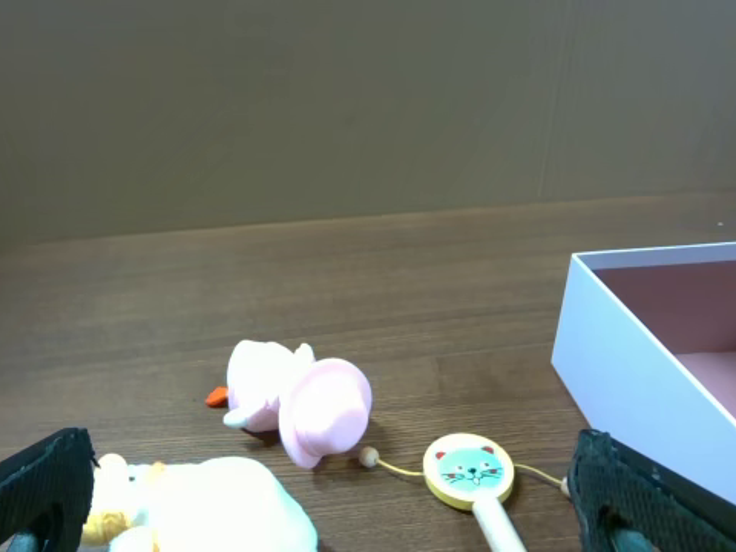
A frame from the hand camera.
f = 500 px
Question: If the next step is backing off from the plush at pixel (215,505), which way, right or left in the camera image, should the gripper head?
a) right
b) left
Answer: a

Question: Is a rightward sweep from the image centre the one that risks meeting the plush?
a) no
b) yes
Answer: a

